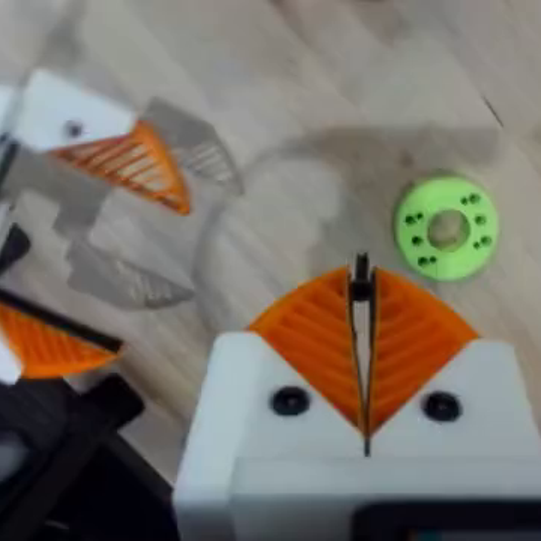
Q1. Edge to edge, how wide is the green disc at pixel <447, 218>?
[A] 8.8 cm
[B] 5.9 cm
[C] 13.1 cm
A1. A

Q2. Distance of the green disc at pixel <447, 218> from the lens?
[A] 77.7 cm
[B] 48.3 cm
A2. B

